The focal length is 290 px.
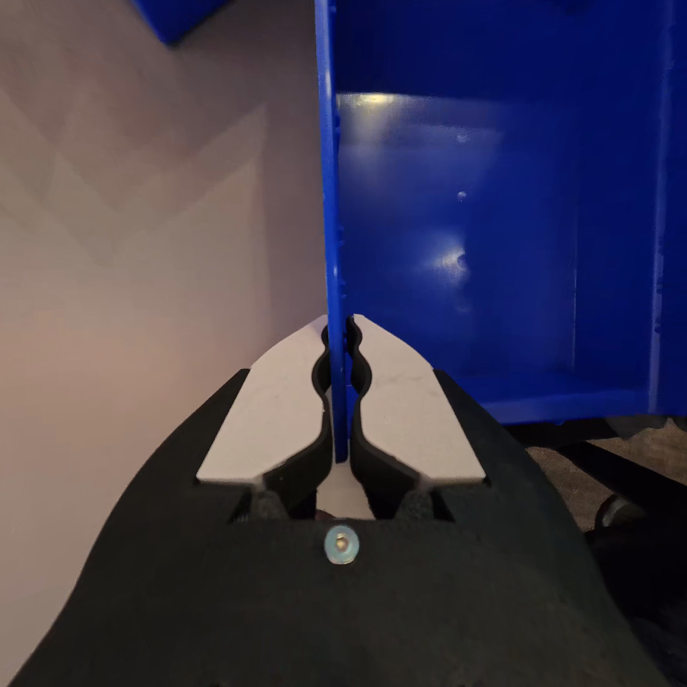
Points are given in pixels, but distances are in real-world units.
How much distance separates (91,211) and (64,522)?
202 mm

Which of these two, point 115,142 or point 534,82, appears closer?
point 115,142

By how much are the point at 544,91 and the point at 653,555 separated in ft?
1.155

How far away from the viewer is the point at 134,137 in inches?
7.02

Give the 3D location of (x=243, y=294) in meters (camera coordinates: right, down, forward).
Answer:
(-0.067, -0.033, 0.193)

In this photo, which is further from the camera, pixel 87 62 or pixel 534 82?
pixel 534 82

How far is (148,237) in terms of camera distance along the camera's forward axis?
18.4cm

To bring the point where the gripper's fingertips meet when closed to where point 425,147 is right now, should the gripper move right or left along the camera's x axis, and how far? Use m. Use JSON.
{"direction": "right", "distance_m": 0.056}

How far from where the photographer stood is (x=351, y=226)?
7.60 inches

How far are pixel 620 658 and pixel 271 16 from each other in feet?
0.987

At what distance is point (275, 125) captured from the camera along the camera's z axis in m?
0.188

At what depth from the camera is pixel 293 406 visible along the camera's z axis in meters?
0.080

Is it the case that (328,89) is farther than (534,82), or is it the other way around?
(534,82)

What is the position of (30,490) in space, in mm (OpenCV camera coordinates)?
(-202, 95, 186)

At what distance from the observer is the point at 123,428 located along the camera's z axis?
19.0cm

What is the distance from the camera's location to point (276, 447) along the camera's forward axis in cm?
6.9

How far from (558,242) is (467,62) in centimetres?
13.7

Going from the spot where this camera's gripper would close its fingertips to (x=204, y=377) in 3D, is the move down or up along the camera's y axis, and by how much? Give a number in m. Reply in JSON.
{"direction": "down", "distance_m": 0.033}

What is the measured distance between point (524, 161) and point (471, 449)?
0.226m

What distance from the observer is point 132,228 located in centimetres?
18.2

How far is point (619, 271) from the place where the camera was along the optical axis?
0.186 metres

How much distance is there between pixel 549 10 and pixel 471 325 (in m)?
0.217

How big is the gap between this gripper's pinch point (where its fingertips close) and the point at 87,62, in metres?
0.222

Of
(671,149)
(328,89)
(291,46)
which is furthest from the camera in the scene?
(291,46)

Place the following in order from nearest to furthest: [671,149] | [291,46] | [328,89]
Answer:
[328,89]
[671,149]
[291,46]

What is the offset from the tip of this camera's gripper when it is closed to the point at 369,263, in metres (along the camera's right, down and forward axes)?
(0.018, -0.044, 0.054)

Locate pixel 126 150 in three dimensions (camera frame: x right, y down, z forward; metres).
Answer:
(-0.134, -0.120, 0.178)
